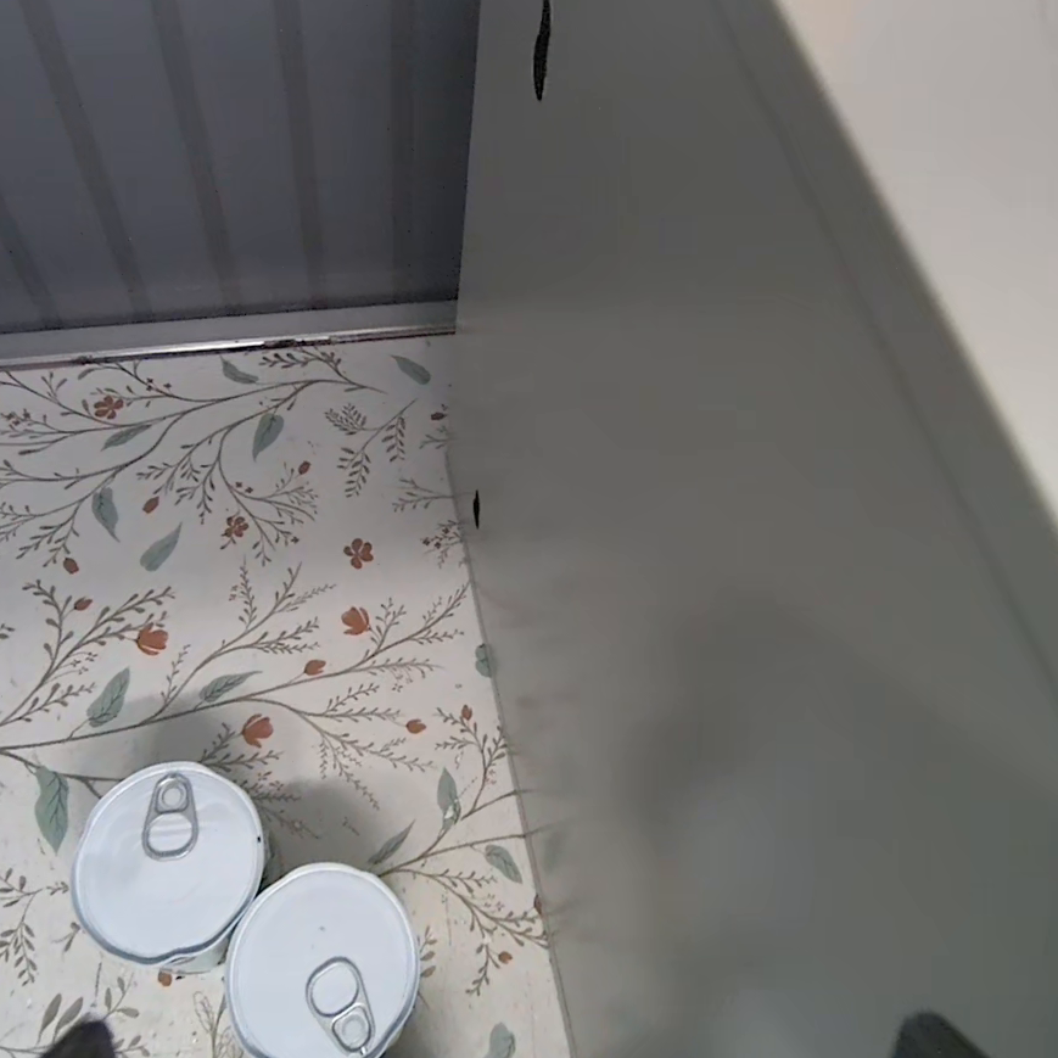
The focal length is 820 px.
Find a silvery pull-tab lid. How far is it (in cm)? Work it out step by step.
Pixel: (320, 952)
Opposite edges: (252, 904), (390, 1042)
Span in pixels = sqrt((390 - 252)^2 + (1042 - 904)^2) = 195 px
Actual span ≈ 7.4 cm
Depth = focal length * actual span / span in pixels = 820 * 7.4 / 195 = 31.1 cm
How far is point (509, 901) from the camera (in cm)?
39.8
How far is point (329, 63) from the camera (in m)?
0.43
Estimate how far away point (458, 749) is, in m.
0.43
